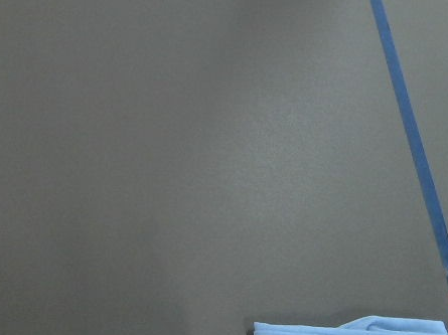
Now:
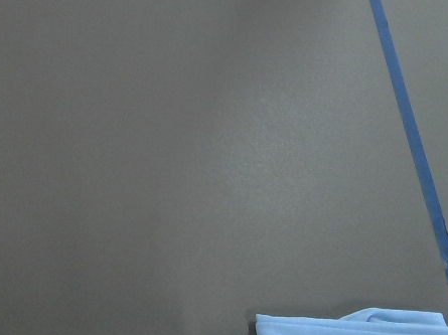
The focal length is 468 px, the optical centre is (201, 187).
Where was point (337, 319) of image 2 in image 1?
[336, 327]
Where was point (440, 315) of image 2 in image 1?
[441, 323]
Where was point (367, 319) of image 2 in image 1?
[367, 327]
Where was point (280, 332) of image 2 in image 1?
out of view
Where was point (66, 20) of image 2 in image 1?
[65, 24]
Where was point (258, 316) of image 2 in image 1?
[256, 324]
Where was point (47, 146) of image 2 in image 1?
[45, 151]
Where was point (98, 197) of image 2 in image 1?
[95, 203]
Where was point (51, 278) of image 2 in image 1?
[48, 285]
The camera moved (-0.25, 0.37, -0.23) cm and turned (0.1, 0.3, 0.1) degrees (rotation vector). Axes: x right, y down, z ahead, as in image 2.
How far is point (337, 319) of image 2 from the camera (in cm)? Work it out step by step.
Match in image 1: (336, 327)
Lens distortion: small
Without the rotation = (336, 327) rotated by (-0.1, -0.3, -0.1) degrees = (334, 327)
Parallax in y = 327 - 319 = 8 px, too small to triangulate
Estimated depth ≈ 25.2 cm
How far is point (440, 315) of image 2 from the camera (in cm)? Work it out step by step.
Match in image 1: (441, 323)
Lens distortion: small
Without the rotation = (441, 323) rotated by (-0.1, -0.3, -0.1) degrees = (438, 323)
Parallax in y = 323 - 315 = 8 px, too small to triangulate
Estimated depth ≈ 25.8 cm
